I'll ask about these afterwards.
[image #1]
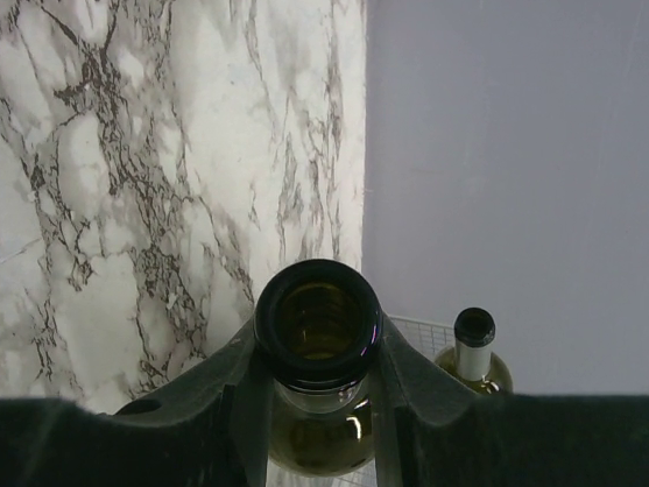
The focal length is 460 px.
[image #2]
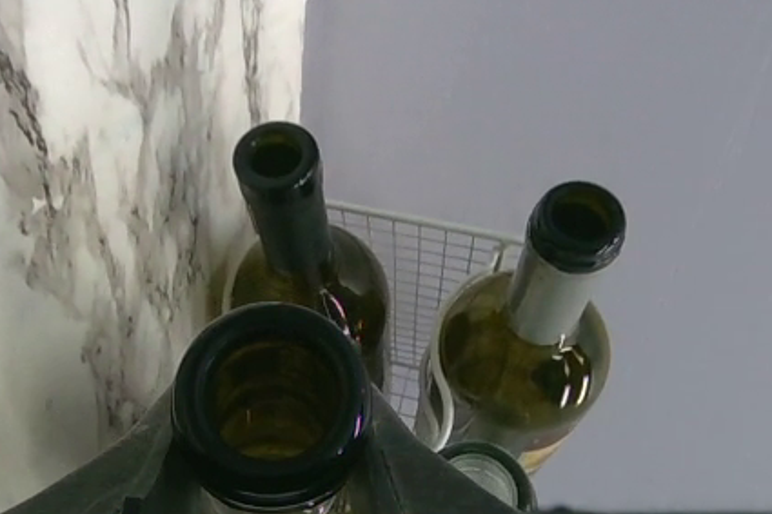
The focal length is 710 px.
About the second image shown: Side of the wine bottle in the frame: right.
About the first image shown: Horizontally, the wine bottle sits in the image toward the right.
